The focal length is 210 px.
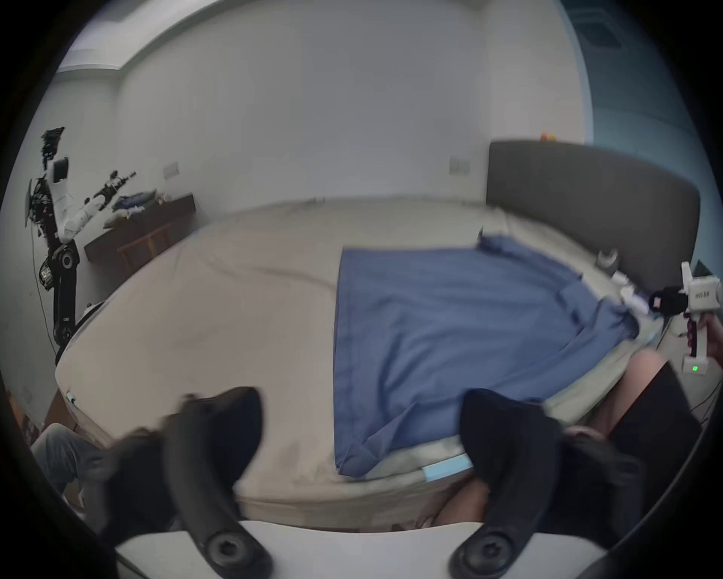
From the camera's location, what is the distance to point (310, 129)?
1.104 metres

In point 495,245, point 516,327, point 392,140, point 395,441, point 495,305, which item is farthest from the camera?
point 392,140

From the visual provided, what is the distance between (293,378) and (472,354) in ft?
0.792

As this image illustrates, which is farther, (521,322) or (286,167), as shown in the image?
(286,167)

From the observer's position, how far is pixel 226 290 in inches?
16.79

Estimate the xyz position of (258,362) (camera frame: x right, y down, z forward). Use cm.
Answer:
(-14.3, 9.9, 26.4)

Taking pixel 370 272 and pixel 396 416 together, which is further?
pixel 370 272

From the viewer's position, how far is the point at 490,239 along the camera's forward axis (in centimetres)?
57.5

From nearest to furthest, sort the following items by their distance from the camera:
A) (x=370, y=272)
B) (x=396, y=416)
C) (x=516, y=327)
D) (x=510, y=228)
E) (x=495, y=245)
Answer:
(x=396, y=416) → (x=516, y=327) → (x=370, y=272) → (x=495, y=245) → (x=510, y=228)

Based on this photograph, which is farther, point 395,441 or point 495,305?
point 495,305

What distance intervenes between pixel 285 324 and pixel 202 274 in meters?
0.385

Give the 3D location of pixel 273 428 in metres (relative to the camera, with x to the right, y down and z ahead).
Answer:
(-0.095, 0.148, 0.186)

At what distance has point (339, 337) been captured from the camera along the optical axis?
1.005 feet

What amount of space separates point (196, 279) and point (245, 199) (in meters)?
1.083

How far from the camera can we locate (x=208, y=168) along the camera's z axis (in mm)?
1117

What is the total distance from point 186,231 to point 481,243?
1.964m

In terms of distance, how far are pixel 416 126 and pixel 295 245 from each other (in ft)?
4.009

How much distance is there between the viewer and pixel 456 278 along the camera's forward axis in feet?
1.415

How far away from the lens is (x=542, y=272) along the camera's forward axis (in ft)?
1.466

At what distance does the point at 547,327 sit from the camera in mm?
292

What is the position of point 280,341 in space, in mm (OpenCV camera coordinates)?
(-121, 76, 301)

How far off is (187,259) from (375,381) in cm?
80.1

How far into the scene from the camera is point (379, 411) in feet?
0.668
